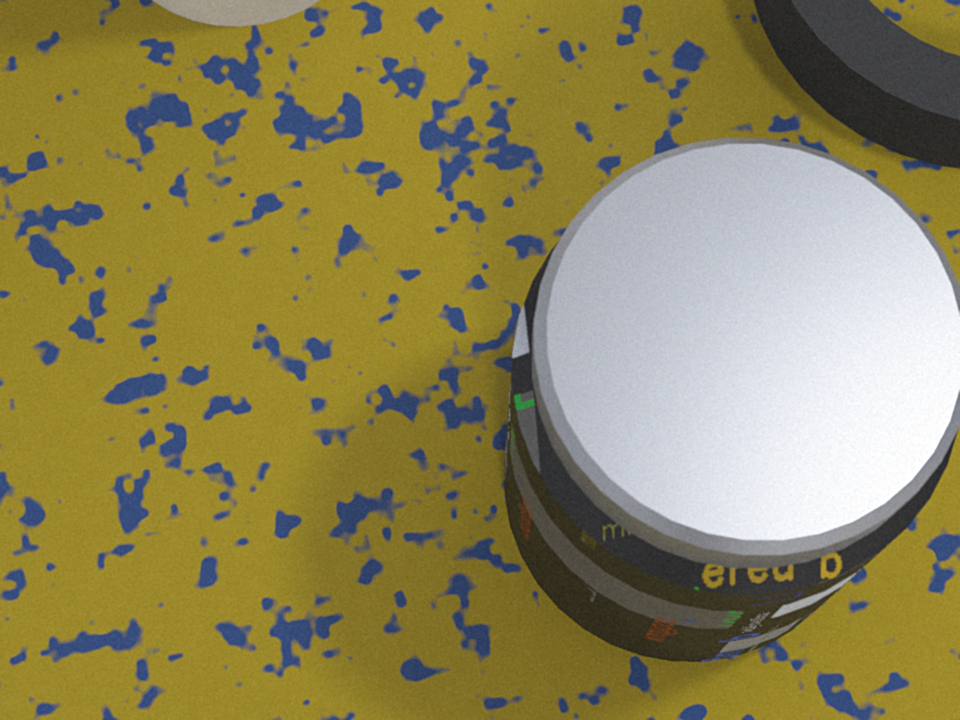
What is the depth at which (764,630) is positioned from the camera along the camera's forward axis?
346 millimetres

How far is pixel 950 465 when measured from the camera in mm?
396

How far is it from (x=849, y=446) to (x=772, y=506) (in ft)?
0.051

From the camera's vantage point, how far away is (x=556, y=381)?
0.290 m

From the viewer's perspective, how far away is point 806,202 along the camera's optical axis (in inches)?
11.77

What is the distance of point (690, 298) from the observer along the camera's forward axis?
29.4 cm

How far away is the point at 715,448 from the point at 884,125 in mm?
148

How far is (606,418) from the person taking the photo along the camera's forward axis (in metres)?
0.288

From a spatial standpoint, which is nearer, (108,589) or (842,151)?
(108,589)

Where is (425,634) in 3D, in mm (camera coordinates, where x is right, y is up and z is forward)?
(-11, -57, 385)

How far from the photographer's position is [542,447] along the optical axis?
0.305 meters

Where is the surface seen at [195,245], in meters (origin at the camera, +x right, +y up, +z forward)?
(-0.063, 0.025, 0.410)

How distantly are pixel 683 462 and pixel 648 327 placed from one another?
0.88 inches

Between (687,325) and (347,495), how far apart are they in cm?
12.3

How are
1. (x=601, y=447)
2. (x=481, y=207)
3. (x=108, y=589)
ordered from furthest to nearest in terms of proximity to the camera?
(x=481, y=207) > (x=108, y=589) > (x=601, y=447)

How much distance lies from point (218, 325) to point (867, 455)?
16.8 cm

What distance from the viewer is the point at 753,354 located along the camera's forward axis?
291 mm

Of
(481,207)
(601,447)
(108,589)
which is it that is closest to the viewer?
(601,447)

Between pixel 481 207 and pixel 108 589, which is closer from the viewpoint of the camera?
pixel 108 589

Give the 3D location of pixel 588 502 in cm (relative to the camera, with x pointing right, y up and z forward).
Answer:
(1.8, -2.3, 30.1)

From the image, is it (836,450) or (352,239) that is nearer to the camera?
(836,450)

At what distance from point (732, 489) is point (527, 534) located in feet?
0.262

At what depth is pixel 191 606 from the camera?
387 millimetres
